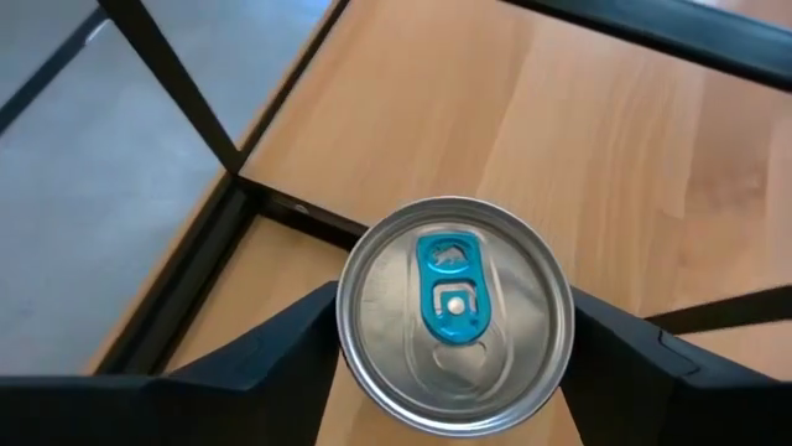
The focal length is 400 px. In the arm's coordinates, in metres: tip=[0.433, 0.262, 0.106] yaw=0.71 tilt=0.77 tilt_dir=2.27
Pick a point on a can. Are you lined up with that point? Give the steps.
Can: pixel (456, 316)
Where the gripper would land if lowered vertically: (436, 296)
Error right in the picture ≈ 0.002 m
Error up in the picture ≈ -0.010 m
Picture right, in the arm's axes = (cos(yaw), sin(yaw)) = (cos(0.71), sin(0.71)) = (0.758, 0.652)
Picture up, in the arm's axes = (-sin(yaw), cos(yaw)) = (-0.652, 0.758)
Move = error right * picture right + error up * picture up = 0.002 * (0.758, 0.652) + (-0.010) * (-0.652, 0.758) = (0.008, -0.006) m
Goal = tip + move = (0.433, 0.262) + (0.008, -0.006) = (0.441, 0.256) m
Distance to move = sqrt(0.008^2 + (-0.006)^2) = 0.010 m
Lined up (within 0.02 m)? 0.010 < 0.02, so yes
